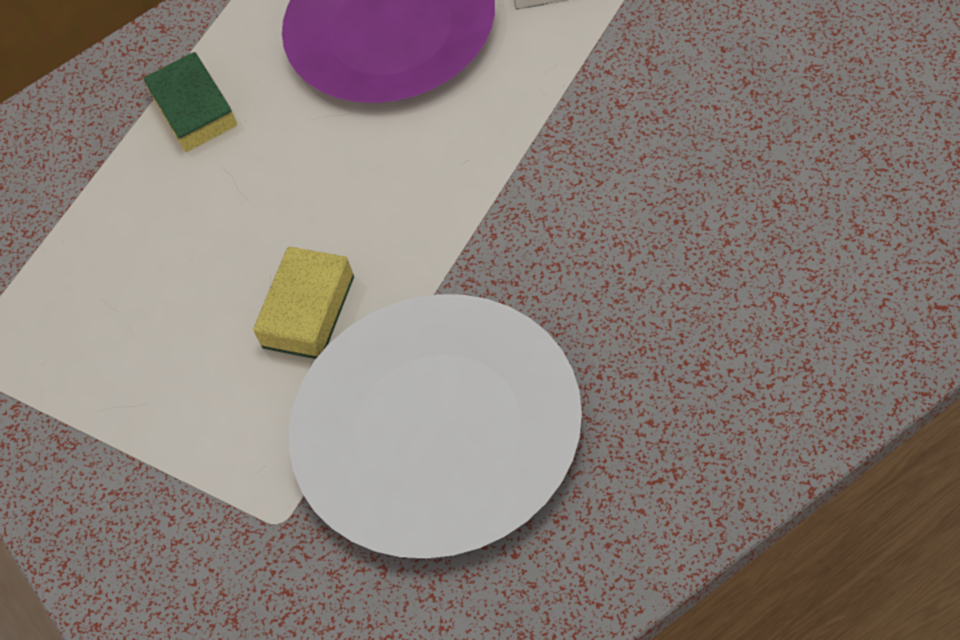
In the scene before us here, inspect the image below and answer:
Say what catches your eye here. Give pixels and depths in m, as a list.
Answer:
- sponge (304, 302): 1.573 m

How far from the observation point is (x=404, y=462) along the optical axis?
1.505 metres

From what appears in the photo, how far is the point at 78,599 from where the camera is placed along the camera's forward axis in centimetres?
148.7

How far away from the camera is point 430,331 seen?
5.134ft

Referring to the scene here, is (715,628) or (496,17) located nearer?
(496,17)

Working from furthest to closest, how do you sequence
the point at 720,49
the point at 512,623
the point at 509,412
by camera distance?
the point at 720,49 > the point at 509,412 > the point at 512,623

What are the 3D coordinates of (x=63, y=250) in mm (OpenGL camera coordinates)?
(-423, 71, -1692)

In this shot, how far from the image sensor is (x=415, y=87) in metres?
1.715

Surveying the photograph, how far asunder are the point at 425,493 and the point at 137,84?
0.606 metres

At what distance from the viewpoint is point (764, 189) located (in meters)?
1.608

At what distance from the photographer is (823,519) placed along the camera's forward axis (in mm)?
2342

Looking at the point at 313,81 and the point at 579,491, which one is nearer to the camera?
the point at 579,491

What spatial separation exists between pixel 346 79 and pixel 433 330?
33.0 cm

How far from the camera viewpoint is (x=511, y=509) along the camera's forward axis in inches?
57.19

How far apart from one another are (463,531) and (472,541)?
1.5 cm

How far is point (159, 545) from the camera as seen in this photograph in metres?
1.504

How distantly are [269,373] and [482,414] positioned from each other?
21.4 cm

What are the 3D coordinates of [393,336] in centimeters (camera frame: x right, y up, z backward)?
(-8.1, -1.6, -156.6)
